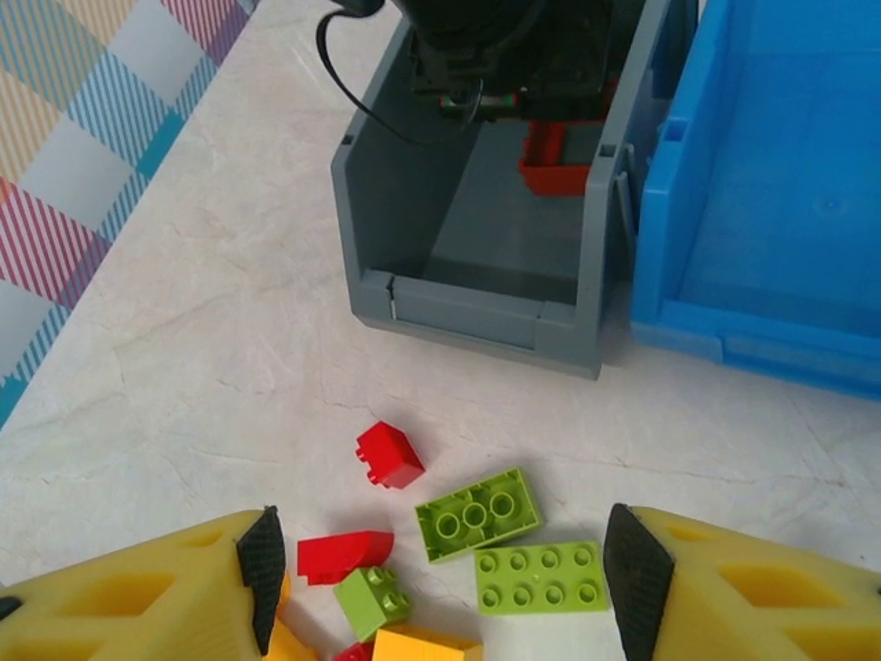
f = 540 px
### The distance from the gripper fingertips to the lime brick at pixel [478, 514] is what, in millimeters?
The lime brick at pixel [478, 514] lies roughly 212 millimeters from the fingertips.

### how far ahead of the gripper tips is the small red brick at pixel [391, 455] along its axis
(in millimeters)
The remaining forward travel before the fingers are even with the small red brick at pixel [391, 455] is 179 millimeters.

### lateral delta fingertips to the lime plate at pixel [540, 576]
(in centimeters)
To line the gripper up with the lime plate at pixel [540, 576], it needs to move 5.1 centimeters right.

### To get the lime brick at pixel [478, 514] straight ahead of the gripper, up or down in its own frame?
In the gripper's own frame, the vertical direction toward the lime brick at pixel [478, 514] is down.

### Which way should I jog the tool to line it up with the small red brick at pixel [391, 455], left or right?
For alignment with the small red brick at pixel [391, 455], the direction of travel is left.

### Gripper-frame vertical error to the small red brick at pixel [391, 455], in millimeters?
The up/down offset of the small red brick at pixel [391, 455] from the tool axis, in the tool frame, is 127 millimeters down.

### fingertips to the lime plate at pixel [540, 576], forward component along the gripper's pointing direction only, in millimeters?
Depth-wise, along the approach, the lime plate at pixel [540, 576] lies in front of the fingers by 119 millimeters.

